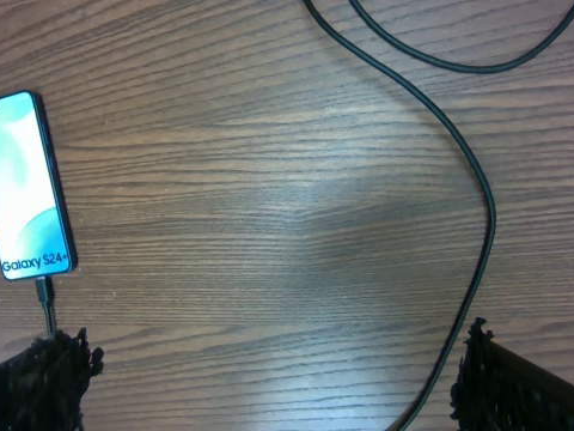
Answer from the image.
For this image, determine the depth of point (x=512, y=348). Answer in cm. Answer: The depth is 28.4 centimeters.
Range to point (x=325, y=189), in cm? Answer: I'd say 29.4 centimeters.
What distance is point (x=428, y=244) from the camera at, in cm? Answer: About 28.6 centimeters.
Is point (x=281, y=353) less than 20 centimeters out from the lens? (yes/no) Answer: no
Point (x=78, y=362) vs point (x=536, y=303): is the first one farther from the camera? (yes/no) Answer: no
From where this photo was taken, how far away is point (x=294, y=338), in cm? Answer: Its depth is about 31.0 centimeters.
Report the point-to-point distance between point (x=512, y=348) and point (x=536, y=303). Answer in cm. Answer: Roughly 3.7 centimeters in a straight line.
